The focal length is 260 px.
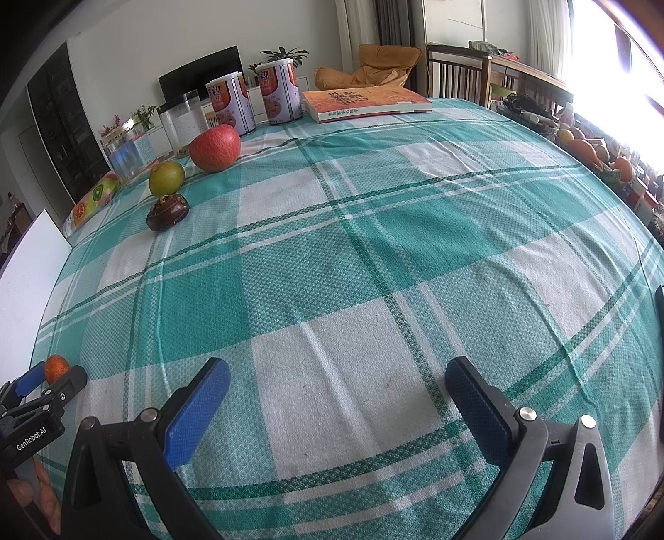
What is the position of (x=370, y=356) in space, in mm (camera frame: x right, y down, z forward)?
(17, 34, 119)

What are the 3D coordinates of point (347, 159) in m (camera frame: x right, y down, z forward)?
(0.012, -0.130, 0.242)

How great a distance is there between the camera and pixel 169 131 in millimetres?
326

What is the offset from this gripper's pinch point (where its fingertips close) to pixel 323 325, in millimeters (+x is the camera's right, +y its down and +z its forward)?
(-7, -16, 3)

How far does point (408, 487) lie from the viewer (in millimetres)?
79

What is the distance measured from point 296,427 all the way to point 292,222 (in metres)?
0.14

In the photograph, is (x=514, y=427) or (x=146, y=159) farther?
(x=146, y=159)

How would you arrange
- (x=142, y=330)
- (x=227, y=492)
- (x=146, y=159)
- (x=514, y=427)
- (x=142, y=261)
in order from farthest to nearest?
(x=146, y=159) > (x=142, y=261) > (x=142, y=330) > (x=227, y=492) > (x=514, y=427)

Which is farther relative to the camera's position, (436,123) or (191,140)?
(191,140)

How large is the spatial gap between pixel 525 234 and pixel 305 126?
1.115 ft

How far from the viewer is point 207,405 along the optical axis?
85mm

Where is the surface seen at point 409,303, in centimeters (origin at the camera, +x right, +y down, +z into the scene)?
(4.0, 0.9, 13.4)

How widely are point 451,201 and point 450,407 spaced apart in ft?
0.51

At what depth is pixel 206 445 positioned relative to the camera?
9.5 cm

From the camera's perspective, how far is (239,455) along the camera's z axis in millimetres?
92

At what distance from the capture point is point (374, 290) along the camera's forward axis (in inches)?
5.58

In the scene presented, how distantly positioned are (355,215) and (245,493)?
0.610ft

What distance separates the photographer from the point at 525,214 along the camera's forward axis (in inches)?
6.67

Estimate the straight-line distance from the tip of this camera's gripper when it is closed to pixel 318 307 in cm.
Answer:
2.9

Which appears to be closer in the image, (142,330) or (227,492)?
(227,492)

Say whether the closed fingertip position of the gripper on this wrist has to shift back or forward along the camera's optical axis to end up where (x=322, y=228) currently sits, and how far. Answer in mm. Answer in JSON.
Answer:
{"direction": "forward", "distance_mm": 50}

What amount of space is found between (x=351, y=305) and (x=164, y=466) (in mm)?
115

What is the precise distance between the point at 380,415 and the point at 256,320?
0.08 m

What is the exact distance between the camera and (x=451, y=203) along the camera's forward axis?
0.600 ft

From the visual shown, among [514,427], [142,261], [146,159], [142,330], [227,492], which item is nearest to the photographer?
[514,427]

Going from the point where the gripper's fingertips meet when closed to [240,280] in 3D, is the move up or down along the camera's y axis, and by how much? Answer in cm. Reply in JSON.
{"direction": "up", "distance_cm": 4.0}

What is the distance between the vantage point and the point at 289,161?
0.26 metres
